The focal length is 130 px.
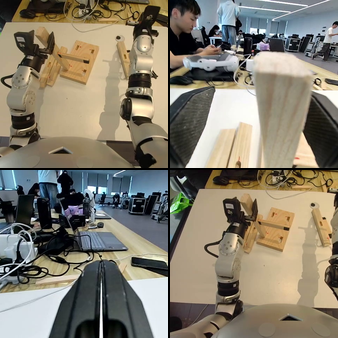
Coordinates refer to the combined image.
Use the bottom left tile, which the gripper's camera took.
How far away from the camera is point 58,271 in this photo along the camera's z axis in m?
0.474

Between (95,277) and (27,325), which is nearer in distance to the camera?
(95,277)

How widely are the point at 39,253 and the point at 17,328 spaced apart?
0.378 metres

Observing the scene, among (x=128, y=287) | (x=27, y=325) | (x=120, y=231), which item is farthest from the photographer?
(x=120, y=231)

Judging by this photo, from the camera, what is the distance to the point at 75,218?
3.490 feet

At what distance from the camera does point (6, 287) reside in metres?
0.398

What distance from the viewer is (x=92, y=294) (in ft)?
0.217

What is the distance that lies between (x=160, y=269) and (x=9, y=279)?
517 millimetres

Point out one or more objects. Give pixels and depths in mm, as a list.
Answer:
- wooden desk (147, 245): 695 mm

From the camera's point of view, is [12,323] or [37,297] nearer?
[12,323]

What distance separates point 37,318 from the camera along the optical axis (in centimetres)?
28.8

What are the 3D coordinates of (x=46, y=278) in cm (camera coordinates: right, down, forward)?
(-11.8, 7.8, 41.9)

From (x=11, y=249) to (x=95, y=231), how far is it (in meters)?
0.574

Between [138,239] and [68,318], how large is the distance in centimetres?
83.7

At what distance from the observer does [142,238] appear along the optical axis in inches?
32.19

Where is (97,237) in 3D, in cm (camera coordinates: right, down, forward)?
(8.6, -10.1, 78.2)

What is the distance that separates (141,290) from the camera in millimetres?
352

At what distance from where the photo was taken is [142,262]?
19.78 inches
